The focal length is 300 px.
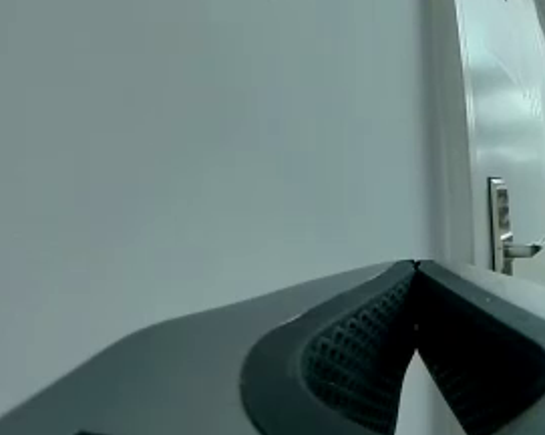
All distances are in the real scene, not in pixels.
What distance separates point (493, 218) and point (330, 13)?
1.383 feet

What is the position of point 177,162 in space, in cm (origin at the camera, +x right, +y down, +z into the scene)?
(-4.8, -2.6, 16.3)

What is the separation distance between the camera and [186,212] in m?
0.168

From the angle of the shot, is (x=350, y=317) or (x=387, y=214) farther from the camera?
(x=387, y=214)

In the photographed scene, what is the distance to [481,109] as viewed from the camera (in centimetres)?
40.3

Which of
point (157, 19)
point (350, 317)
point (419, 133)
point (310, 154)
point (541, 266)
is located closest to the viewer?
point (350, 317)

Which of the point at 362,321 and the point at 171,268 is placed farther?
the point at 171,268

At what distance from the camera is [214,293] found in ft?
0.585

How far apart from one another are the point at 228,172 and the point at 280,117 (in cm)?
4.9

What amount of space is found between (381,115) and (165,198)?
188 millimetres

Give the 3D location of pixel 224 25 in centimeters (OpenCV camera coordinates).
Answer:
(-3.6, -10.8, 16.6)

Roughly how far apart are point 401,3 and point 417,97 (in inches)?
4.56

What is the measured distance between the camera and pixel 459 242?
31.3cm

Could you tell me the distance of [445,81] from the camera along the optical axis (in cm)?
30.3

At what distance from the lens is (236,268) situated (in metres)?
0.184

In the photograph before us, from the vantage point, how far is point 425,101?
294mm

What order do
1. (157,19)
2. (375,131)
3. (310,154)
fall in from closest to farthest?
(157,19), (310,154), (375,131)

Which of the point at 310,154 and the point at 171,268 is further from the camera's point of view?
the point at 310,154

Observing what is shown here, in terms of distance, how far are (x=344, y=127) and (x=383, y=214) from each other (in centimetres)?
8.4

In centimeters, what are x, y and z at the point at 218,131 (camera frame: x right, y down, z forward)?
(-3.1, -4.5, 17.3)

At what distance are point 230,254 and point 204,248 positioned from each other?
0.050 ft

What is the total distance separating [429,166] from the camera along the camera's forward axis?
0.981 feet

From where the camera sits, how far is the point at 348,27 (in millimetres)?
221
